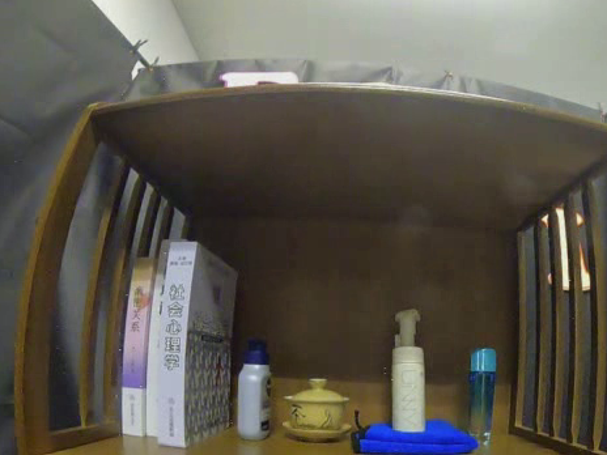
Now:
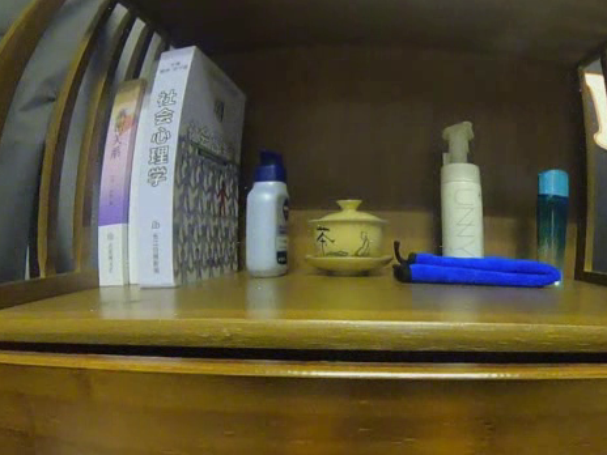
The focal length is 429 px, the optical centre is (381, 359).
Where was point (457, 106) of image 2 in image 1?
[412, 278]
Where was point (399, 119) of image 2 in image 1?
[362, 295]
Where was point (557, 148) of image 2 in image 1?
[495, 313]
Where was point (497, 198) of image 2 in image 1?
[443, 365]
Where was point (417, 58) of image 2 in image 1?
[380, 234]
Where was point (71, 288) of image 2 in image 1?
[103, 436]
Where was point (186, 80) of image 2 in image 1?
[191, 276]
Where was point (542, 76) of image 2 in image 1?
[486, 243]
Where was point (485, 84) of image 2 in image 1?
[436, 258]
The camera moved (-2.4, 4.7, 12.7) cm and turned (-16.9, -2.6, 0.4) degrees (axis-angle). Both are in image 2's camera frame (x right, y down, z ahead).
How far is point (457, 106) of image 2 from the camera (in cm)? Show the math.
Match in image 1: (412, 278)
Lens distortion: too large to triangulate
Depth ≈ 43.7 cm
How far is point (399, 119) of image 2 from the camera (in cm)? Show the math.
Match in image 1: (362, 295)
Lens distortion: too large to triangulate
Depth ≈ 44.2 cm
